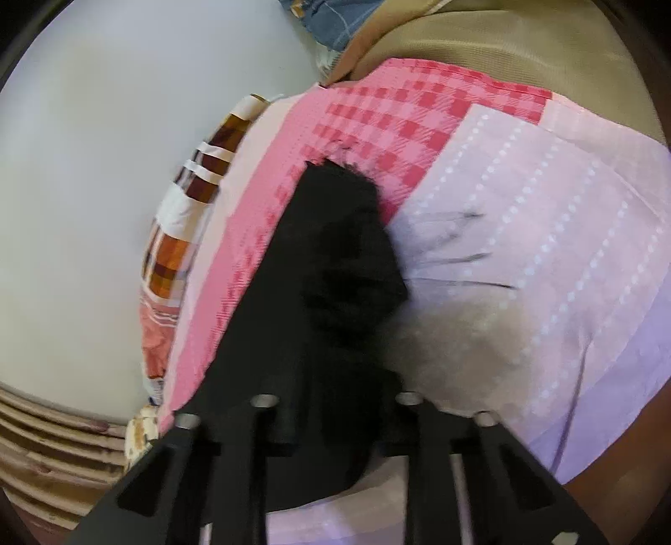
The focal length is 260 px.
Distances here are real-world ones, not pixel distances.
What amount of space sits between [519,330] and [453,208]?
0.198 feet

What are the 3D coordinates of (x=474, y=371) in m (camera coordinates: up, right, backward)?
(-0.034, 0.055, -0.085)

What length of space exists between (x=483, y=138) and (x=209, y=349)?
365mm

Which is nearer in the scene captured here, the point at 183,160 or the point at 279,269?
the point at 279,269

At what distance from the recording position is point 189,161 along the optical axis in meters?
0.52

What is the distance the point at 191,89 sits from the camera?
43.6 centimetres

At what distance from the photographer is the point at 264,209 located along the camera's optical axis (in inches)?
10.24

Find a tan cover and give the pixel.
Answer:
(524,55)

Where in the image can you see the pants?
(294,294)

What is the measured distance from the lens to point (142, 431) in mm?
693

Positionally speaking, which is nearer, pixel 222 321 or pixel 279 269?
pixel 279 269

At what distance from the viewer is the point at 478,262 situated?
0.09 metres

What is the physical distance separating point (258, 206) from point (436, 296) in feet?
0.78

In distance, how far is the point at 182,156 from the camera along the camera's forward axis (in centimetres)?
53.7

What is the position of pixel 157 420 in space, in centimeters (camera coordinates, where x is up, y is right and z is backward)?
(-54.9, -70.9, -74.2)

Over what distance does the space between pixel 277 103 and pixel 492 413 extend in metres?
0.54

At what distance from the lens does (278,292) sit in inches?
7.12

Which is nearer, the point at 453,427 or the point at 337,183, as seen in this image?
the point at 453,427

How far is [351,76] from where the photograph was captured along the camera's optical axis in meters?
0.32
